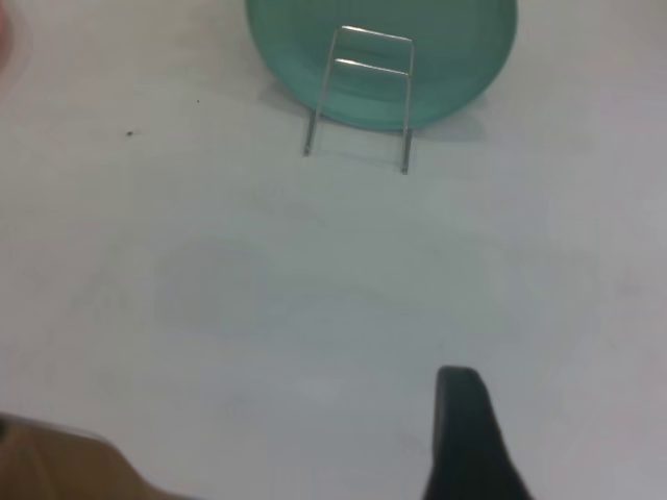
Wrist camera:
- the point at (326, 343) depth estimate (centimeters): 45.1
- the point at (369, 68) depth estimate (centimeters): 53.2
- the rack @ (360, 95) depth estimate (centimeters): 54.9
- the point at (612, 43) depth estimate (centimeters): 64.0
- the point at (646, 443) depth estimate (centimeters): 43.0
